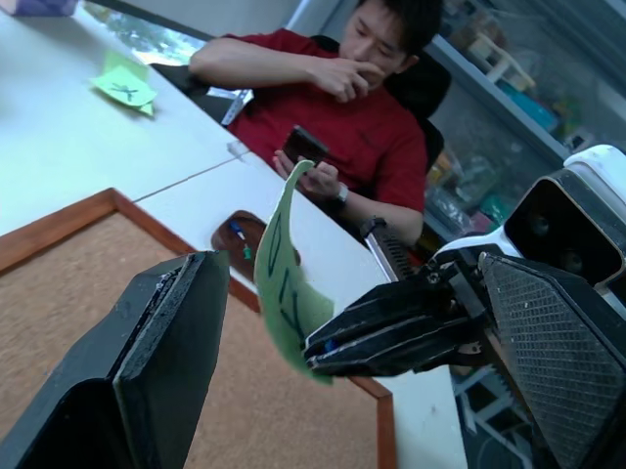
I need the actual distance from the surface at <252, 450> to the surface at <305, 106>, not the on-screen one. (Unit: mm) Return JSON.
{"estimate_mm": 744}

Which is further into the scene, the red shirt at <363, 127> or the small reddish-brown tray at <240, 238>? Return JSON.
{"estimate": "red shirt"}

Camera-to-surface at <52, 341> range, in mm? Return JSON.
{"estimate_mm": 196}

